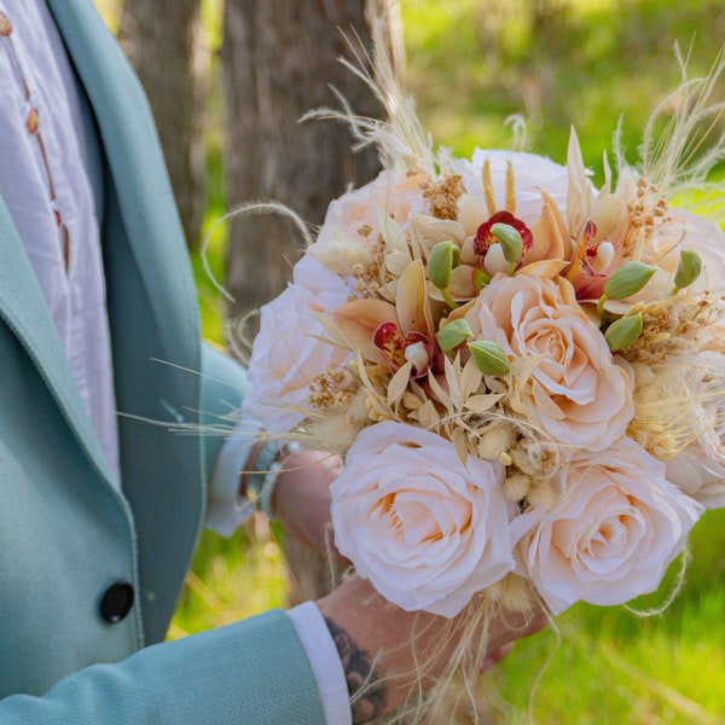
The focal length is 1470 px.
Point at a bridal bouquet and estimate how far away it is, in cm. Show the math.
Position in the image: (510, 363)
Endpoints: (433, 609), (684, 82)
Size in the image = sqrt((684 - 433)^2 + (609 - 82)^2) = 584 px
True size: about 31.5 cm
Depth = focal length * true size / size in the image = 1470 * 31.5 / 584 = 79.3 cm
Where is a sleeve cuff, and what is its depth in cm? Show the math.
Position in the image: (228, 481)
Endpoints: (220, 533), (244, 418)
Size in the image = sqrt((244 - 220)^2 + (533 - 418)^2) = 117 px
True size: about 8.9 cm
Depth = focal length * true size / size in the image = 1470 * 8.9 / 117 = 111.8 cm
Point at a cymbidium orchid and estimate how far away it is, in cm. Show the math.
Position in the image: (393, 325)
Endpoints: (342, 337), (430, 317)
Size in the image = sqrt((430 - 342)^2 + (337 - 317)^2) = 90 px
True size: about 5.0 cm
Depth = focal length * true size / size in the image = 1470 * 5.0 / 90 = 81.7 cm
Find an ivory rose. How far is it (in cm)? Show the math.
Position in the image: (419, 517)
Endpoints: (357, 440), (480, 590)
Size in the image = sqrt((480 - 357)^2 + (590 - 440)^2) = 194 px
True size: about 10.3 cm
Depth = focal length * true size / size in the image = 1470 * 10.3 / 194 = 78.0 cm
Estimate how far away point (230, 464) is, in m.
1.110
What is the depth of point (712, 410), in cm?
80.1
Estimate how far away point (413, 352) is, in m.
0.791
